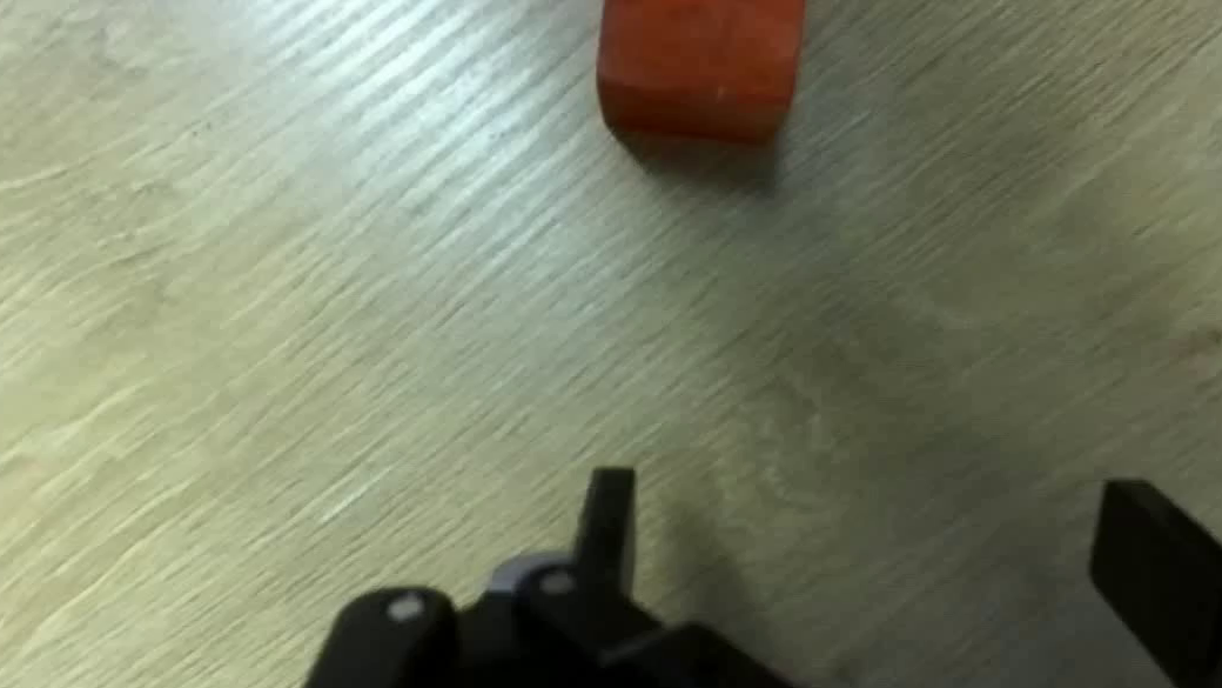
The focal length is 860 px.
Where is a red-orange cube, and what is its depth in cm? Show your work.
Location: (698, 57)
Edges: (598, 71), (796, 71)
Size in pixels = 796 − 598 = 198 px
Real size ≈ 3.8 cm
Depth = focal length × real size ÷ size in pixels = 860 × 3.8 ÷ 198 = 16.5 cm
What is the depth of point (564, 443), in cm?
21.1
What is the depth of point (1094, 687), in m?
0.222
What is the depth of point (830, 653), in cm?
21.9
